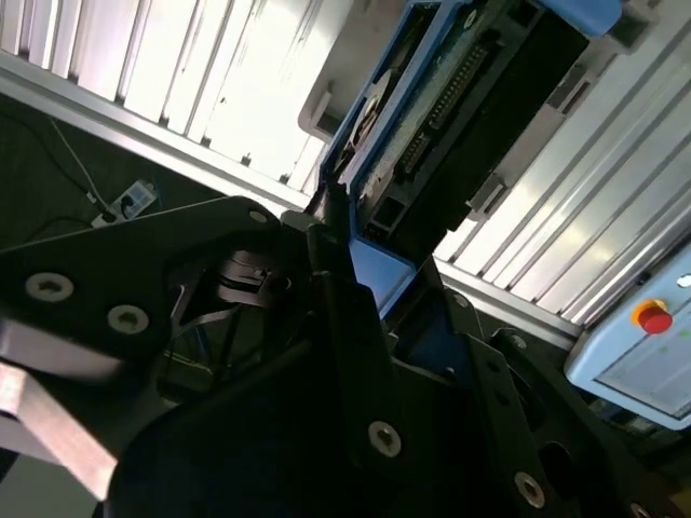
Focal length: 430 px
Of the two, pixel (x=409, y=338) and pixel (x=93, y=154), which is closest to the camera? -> Pixel (x=409, y=338).
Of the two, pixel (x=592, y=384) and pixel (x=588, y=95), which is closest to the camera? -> Pixel (x=588, y=95).
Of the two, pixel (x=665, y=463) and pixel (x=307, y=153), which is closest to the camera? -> Pixel (x=307, y=153).
